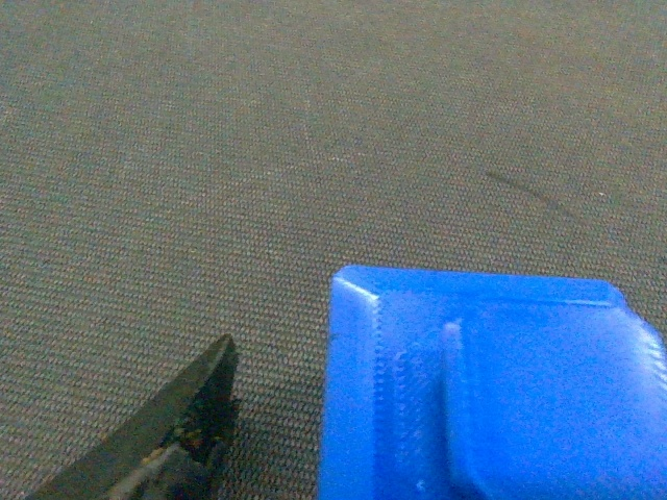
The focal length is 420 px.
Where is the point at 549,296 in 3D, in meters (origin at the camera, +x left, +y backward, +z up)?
(-0.032, -0.065, -0.005)

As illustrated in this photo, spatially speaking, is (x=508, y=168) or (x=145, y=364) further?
(x=508, y=168)

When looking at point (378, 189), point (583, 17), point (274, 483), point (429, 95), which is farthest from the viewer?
point (583, 17)

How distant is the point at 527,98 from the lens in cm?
17.9

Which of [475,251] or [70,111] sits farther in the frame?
[70,111]

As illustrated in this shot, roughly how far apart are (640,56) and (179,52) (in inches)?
8.60

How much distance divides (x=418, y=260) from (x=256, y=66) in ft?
0.395

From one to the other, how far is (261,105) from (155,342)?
10.5 centimetres

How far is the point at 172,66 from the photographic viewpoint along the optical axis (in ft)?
0.605

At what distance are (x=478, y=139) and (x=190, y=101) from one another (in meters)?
0.118

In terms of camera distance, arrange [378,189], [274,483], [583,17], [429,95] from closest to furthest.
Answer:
[274,483]
[378,189]
[429,95]
[583,17]

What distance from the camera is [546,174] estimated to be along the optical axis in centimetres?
15.3

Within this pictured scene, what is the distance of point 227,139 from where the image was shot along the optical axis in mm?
162

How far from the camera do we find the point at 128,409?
108mm

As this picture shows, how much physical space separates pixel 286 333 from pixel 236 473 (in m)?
0.037

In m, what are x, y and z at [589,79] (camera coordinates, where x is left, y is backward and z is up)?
(-0.112, -0.190, 0.083)

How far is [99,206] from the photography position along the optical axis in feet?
0.472

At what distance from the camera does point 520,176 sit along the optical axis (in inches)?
5.98

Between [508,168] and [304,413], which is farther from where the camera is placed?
[508,168]

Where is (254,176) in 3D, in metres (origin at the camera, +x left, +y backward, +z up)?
(0.031, -0.151, 0.031)

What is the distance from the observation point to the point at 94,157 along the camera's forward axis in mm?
154

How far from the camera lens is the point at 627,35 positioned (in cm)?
21.4

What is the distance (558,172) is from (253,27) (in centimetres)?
16.0
